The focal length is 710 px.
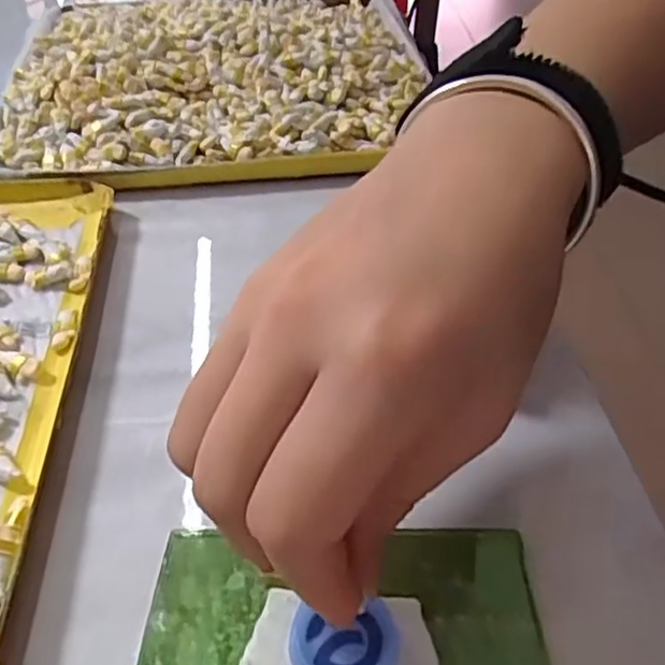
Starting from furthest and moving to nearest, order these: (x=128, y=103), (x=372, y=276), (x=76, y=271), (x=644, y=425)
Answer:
(x=644, y=425) > (x=128, y=103) > (x=76, y=271) > (x=372, y=276)

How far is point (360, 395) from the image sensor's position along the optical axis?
136 mm

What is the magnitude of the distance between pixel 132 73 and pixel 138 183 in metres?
0.09

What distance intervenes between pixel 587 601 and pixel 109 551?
0.14 meters

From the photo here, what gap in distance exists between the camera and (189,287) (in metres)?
0.29

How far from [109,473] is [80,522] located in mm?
18

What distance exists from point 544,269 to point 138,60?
30.2 cm

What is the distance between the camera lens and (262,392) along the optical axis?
14.5cm

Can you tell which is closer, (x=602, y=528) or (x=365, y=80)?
(x=602, y=528)

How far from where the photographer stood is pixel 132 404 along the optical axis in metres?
0.25

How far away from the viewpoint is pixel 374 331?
136 mm

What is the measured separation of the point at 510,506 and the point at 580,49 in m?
0.20

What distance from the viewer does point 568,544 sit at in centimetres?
21.7

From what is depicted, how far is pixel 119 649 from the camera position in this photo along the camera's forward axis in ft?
0.61

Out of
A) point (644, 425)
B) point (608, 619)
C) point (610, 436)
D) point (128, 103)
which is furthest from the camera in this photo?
point (644, 425)

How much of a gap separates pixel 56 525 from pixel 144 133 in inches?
7.93

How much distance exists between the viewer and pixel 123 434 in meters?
0.24

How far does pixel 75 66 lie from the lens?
1.248ft

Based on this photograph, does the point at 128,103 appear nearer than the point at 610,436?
No

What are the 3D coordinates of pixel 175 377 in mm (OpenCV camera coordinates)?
(-57, 16, 255)

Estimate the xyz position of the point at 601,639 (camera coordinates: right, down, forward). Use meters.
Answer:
(0.070, 0.080, 0.193)

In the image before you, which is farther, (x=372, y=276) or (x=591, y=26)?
(x=591, y=26)

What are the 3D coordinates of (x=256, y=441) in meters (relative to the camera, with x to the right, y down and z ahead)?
(-0.016, 0.022, 0.145)
